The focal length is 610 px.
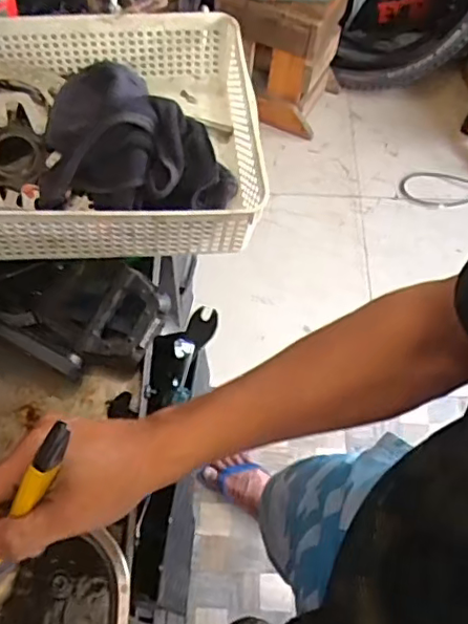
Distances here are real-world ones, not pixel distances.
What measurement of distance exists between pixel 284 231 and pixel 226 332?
35.7 cm

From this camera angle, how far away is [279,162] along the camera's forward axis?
1836 mm

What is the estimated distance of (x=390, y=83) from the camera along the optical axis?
6.231 ft

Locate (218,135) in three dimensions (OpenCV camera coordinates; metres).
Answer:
(-0.016, -0.183, 0.624)

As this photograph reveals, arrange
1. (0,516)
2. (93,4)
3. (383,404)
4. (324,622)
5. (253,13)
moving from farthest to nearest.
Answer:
(253,13) > (93,4) > (324,622) > (383,404) > (0,516)

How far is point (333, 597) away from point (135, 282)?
1.055 ft

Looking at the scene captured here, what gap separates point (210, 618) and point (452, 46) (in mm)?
1614

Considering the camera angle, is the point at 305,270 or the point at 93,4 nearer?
the point at 93,4

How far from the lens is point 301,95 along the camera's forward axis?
1789 millimetres

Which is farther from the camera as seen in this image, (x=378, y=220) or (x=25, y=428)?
(x=378, y=220)

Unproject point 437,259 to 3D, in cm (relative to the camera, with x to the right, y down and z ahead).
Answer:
(54.7, -14.5, 168.6)

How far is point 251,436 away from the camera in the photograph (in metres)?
0.42

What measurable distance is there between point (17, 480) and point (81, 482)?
0.137 feet

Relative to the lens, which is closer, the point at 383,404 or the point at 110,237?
the point at 383,404

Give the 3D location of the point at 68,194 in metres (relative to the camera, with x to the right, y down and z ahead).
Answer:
(-0.151, -0.107, 0.545)

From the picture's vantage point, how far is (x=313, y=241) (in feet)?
5.62

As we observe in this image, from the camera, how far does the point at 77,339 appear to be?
59.2cm

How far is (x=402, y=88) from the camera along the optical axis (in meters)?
1.90

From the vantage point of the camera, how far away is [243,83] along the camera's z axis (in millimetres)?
569

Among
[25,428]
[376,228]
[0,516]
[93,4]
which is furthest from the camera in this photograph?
[376,228]

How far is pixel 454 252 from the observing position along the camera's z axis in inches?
66.57

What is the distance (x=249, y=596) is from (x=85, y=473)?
103.3 centimetres

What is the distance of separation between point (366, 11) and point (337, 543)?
180.4cm
